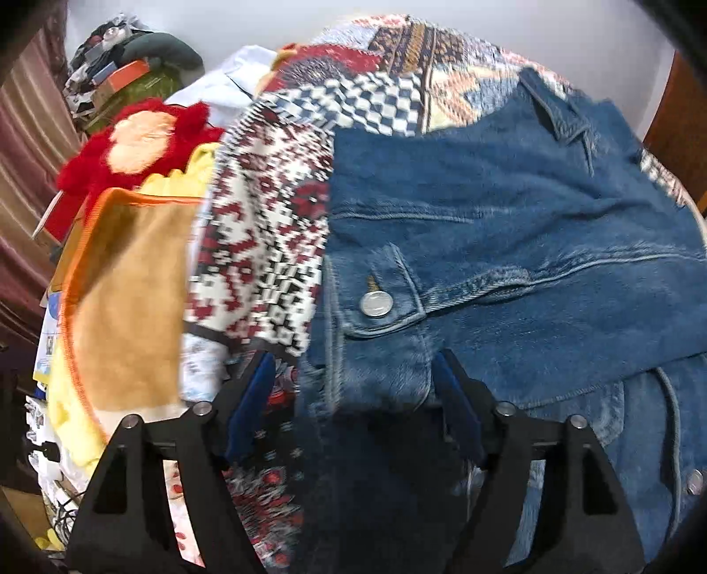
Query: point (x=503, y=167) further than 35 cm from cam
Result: Nope.
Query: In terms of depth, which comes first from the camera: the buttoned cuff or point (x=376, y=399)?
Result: Point (x=376, y=399).
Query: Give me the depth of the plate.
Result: No plate in view.
